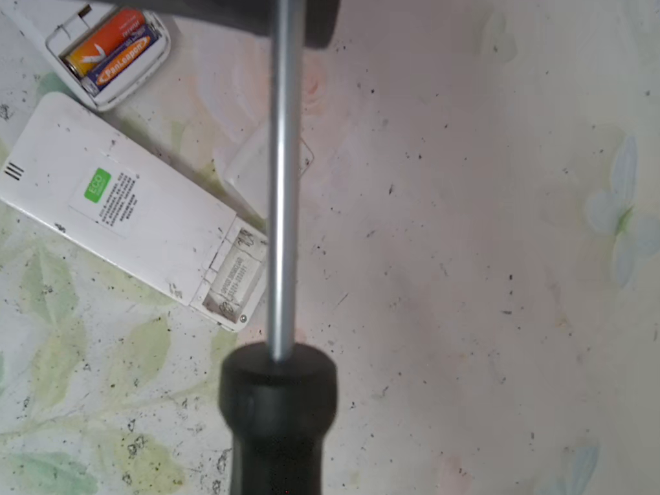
### I want the depth gap: how far behind the point at (59, 319) is the point at (500, 407)? Roughly is fine. Use a full sentence.
From the viewpoint, the point at (500, 407) is farther than the point at (59, 319) by approximately 0.14 metres.

### Measure how far the point at (59, 319) and the point at (632, 175) are from each other. Roughly is fine. Use a full sentence.
The actual distance between the point at (59, 319) and the point at (632, 175) is close to 0.45 metres.

### What's the z-distance of the point at (378, 186) from the camera? Roughly is fine. Use a full sentence.
The z-distance from the camera to the point at (378, 186) is 0.30 metres.

### Next: depth of the point at (649, 263) minus depth of the point at (340, 127). Roughly is fine. Use a full sentence.
Along the depth axis, the point at (649, 263) lies beyond the point at (340, 127) by 0.15 metres.

### distance camera the point at (560, 363)
Roughly is fine. Use a full sentence.
In camera coordinates, the point at (560, 363) has a depth of 0.38 metres.

### How far from the point at (649, 263) is the point at (560, 363)? Roughly is fine. Use a full sentence.
A string stretched from the point at (560, 363) to the point at (649, 263) would measure 0.13 metres.

### How far would I have to move to get from the point at (378, 186) to the point at (340, 127) in a straight line? Roughly is fine. Use a full sentence.
Going straight from the point at (378, 186) to the point at (340, 127) covers 0.04 metres.

